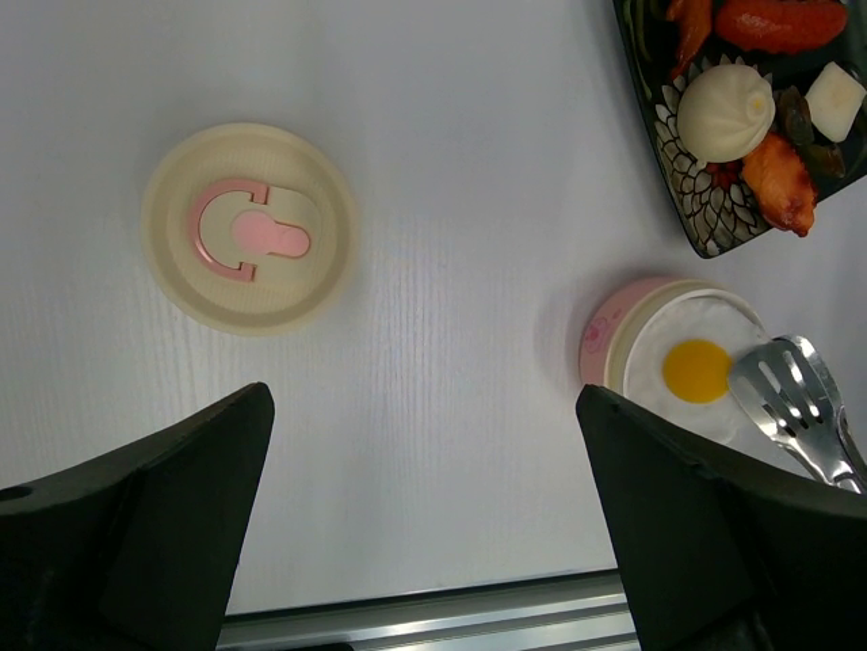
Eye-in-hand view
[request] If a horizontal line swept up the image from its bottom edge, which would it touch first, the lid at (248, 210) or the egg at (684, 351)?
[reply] the egg
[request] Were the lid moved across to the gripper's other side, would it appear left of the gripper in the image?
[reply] no
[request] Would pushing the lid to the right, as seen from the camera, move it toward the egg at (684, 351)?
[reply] yes
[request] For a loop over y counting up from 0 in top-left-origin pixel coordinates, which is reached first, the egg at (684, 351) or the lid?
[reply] the lid
